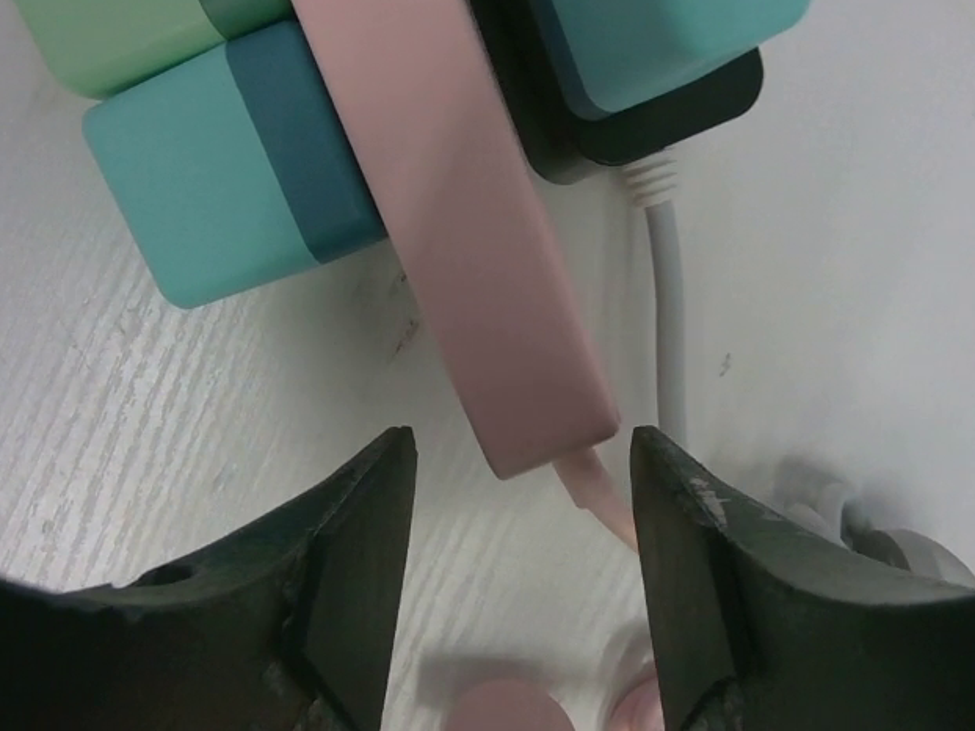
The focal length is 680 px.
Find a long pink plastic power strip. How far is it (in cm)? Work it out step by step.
Position in the image: (389, 25)
Edge pixels: (389, 232), (529, 175)
Size in pixels = sqrt((529 - 389)^2 + (232 - 175)^2) = 151 px
True size ≈ 2.7 cm
Depth = focal length * true size / size in pixels = 680 * 2.7 / 151 = 12.2 cm
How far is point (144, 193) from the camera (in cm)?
12.5
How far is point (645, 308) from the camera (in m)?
0.182
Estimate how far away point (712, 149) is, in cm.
18.1
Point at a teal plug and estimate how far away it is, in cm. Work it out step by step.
Position in the image: (218, 143)
Edge pixels: (125, 216), (341, 126)
Size in pixels = sqrt((341 - 125)^2 + (216 - 126)^2) = 234 px
True size ≈ 4.4 cm
Depth = focal length * true size / size in pixels = 680 * 4.4 / 234 = 12.8 cm
